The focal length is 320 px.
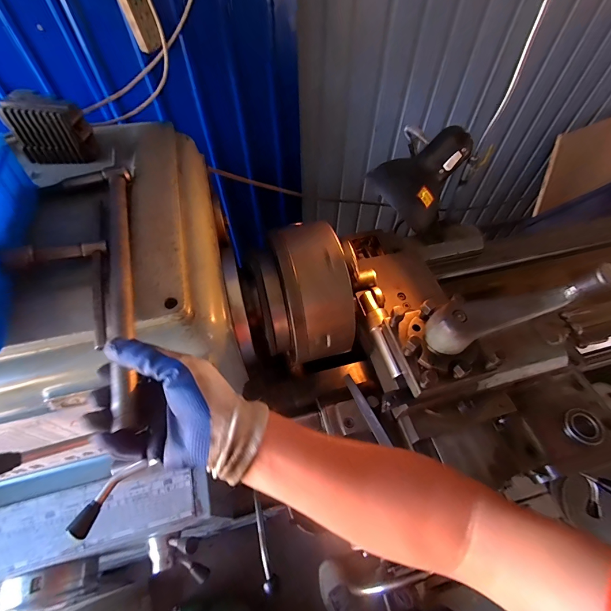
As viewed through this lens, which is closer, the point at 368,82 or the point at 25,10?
the point at 25,10

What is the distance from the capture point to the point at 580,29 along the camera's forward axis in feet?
4.472

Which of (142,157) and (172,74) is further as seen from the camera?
(172,74)

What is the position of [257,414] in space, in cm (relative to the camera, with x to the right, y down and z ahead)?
(-4.1, 9.3, 27.7)

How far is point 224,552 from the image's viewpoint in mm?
1341

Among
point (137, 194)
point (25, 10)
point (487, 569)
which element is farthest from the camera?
point (25, 10)

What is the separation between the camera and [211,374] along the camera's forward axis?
0.925 feet

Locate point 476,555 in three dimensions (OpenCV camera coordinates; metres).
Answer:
(0.134, 0.196, 0.253)

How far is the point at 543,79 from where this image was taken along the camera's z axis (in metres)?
1.450

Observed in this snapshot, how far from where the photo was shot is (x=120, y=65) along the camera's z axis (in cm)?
81.7

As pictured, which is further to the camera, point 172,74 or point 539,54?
point 539,54

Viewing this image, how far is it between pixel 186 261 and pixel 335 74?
1078mm

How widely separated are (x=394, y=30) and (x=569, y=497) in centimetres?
185.4

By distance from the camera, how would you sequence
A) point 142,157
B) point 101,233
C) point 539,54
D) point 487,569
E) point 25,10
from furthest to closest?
point 539,54 > point 25,10 > point 142,157 > point 101,233 > point 487,569

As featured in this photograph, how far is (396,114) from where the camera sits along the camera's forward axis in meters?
1.314

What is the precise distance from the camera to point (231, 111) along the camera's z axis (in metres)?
0.995

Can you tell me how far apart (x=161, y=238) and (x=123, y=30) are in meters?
0.695

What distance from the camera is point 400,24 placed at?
107.9 centimetres

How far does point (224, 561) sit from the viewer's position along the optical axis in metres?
1.333

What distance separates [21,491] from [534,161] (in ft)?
7.638

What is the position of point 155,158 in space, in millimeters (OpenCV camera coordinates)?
(-252, -247, 545)

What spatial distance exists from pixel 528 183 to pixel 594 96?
19.33 inches

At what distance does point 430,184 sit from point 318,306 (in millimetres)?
252
